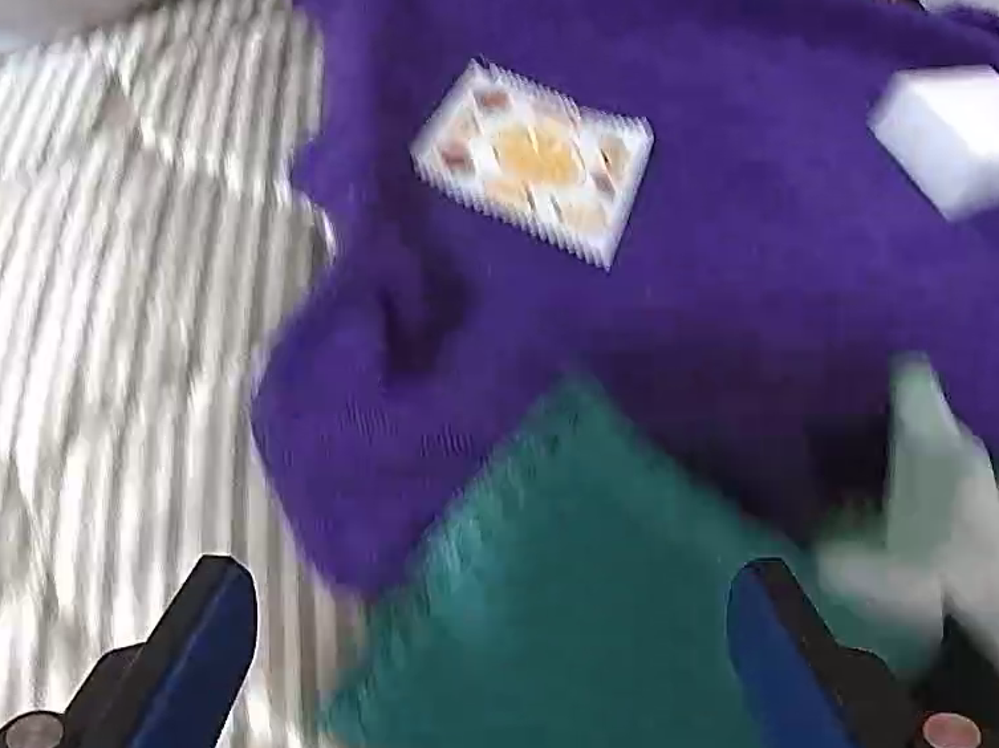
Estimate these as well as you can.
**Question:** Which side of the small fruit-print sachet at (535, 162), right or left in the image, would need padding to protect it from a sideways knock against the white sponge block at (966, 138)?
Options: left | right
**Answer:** right

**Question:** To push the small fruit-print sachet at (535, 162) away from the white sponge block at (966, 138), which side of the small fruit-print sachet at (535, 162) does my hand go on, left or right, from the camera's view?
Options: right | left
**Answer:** right

